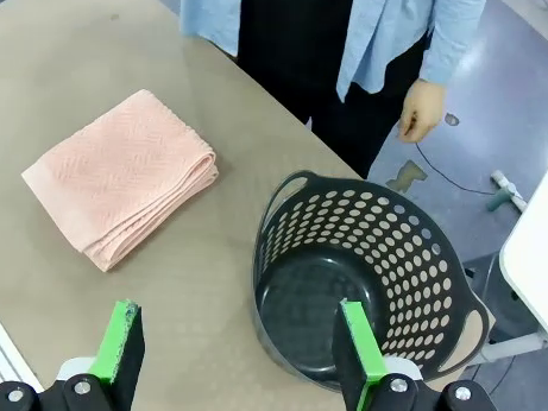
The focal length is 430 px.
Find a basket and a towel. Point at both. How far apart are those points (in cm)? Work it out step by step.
Basket: at (344, 239), depth ≈ 58.7 cm
Towel: at (117, 177), depth ≈ 62.6 cm
Offset across the image ≈ 33.9 cm
Depth offset = 62.6 - 58.7 = 3.9 cm
Total distance = √(offset across the image² + depth offset²) = √(33.9² + 3.9²) = 34.1 cm
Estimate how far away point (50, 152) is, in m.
0.630
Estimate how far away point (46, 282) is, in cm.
60.0
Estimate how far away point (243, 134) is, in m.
0.725
